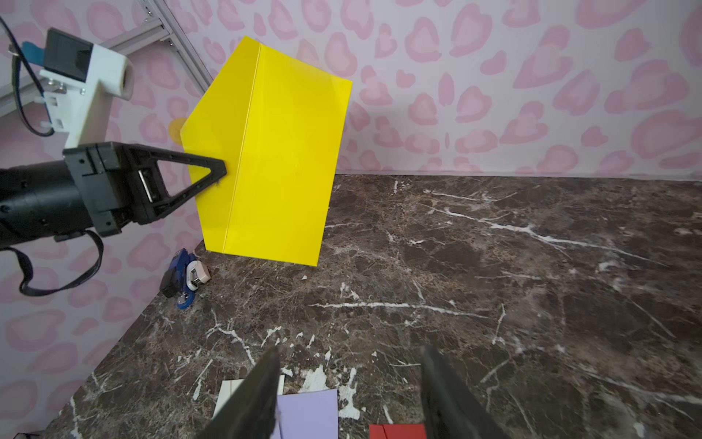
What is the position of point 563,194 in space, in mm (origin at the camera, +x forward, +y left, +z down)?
(419, -369, -41)

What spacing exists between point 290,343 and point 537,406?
33.1 cm

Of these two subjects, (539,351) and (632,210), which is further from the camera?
(632,210)

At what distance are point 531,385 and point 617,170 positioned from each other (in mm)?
398

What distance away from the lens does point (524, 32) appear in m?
0.359

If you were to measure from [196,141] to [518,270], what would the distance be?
0.448 m

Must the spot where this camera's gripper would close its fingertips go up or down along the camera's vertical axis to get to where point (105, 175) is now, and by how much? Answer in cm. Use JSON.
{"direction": "up", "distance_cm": 8.3}

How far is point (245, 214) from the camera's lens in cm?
28.3

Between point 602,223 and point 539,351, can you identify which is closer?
point 539,351

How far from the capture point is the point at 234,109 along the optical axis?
10.63 inches

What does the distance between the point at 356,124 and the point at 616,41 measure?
1.375ft

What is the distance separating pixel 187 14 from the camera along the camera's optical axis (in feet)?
1.775

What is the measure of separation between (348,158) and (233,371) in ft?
1.630

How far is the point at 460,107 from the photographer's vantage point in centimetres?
46.3

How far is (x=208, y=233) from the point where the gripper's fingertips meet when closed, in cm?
24.5

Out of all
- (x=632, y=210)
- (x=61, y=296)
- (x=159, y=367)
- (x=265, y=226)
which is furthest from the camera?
(x=61, y=296)

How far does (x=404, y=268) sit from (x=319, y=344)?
0.182 metres

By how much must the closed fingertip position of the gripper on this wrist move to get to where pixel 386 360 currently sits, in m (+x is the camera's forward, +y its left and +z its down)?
(0.248, -0.053, 0.132)

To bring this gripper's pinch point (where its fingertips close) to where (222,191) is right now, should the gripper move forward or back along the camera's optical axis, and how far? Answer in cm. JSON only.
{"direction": "forward", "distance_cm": 17.8}

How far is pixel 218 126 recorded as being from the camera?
26.3 centimetres

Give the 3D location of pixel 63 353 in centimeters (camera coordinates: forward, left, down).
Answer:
(49.9, 57.9, 25.2)

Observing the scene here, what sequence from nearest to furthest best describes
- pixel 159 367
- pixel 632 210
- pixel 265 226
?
pixel 265 226 → pixel 632 210 → pixel 159 367

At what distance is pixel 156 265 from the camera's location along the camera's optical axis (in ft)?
2.024

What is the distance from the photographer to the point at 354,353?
36.2 centimetres

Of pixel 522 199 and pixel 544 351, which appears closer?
pixel 544 351

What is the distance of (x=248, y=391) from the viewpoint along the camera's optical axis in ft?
0.232

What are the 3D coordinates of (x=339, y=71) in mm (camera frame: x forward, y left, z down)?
(500, 17, -283)
